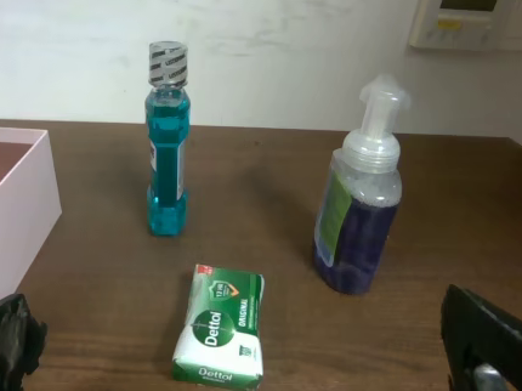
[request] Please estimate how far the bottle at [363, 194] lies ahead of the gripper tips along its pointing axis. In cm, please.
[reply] 18.9
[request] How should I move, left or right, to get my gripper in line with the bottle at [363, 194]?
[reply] right
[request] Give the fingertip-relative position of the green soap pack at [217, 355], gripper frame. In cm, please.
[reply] 0.3 left / 13.3 down / 10.2 forward
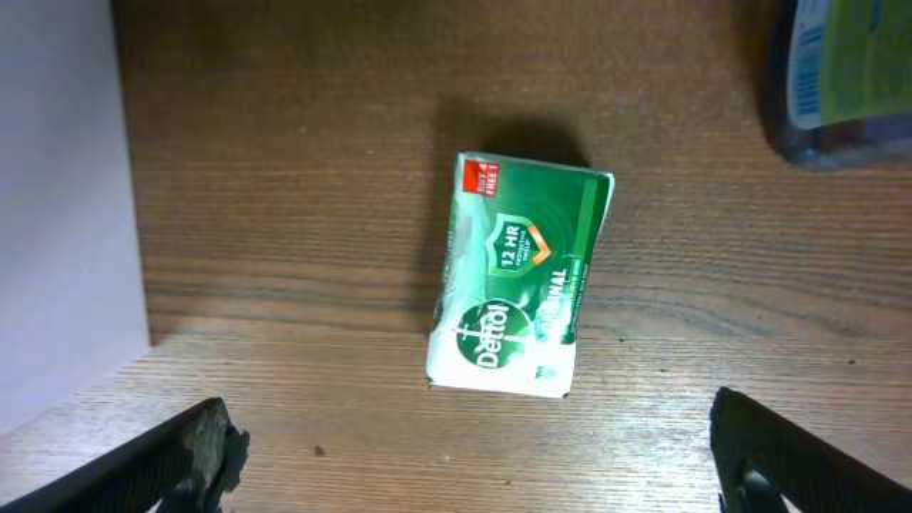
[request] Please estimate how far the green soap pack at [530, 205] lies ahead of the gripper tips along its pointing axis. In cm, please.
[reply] 8.0
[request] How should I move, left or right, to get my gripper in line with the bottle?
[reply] right
